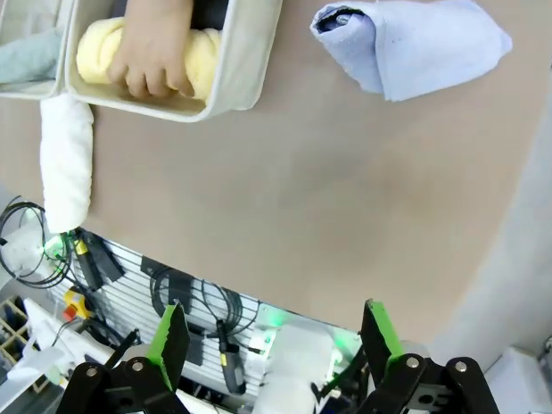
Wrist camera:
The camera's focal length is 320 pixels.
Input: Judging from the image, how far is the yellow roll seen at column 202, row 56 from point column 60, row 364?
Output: Straight line: 1365mm.
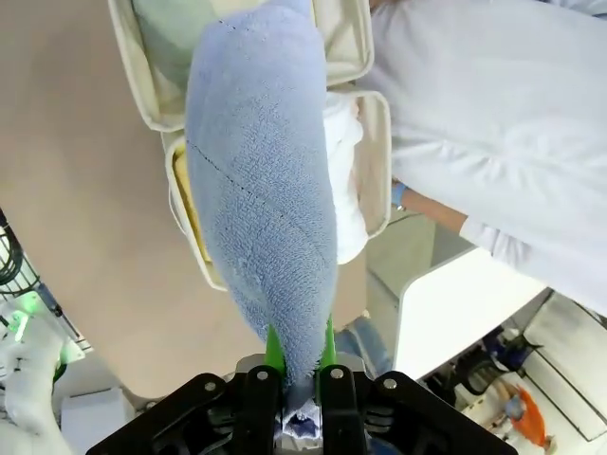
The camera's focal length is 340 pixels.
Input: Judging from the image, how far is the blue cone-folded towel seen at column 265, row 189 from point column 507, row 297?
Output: Straight line: 1402mm.
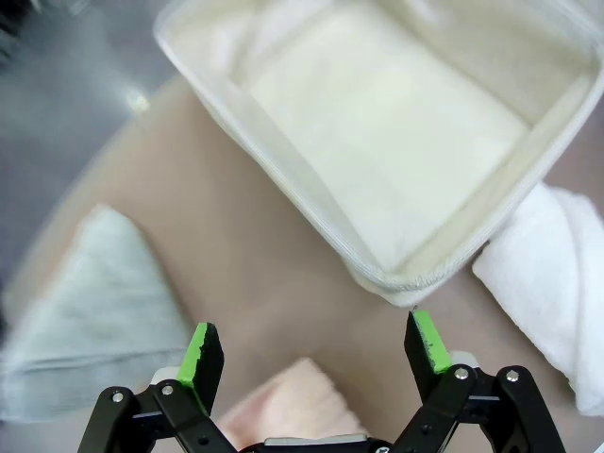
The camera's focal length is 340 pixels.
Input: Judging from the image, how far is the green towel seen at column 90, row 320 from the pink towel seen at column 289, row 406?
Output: Straight line: 189mm.
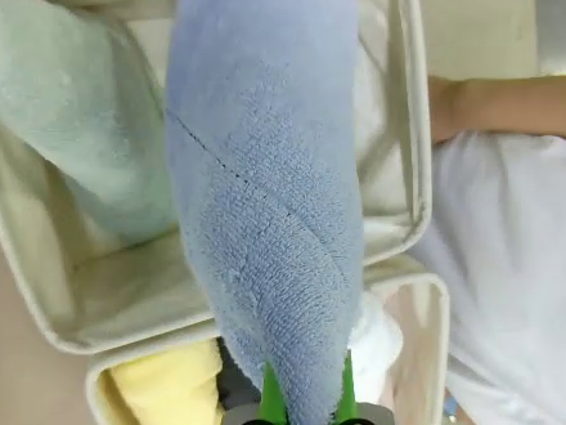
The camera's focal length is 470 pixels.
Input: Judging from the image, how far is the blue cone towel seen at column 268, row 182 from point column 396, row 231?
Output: Straight line: 209mm.
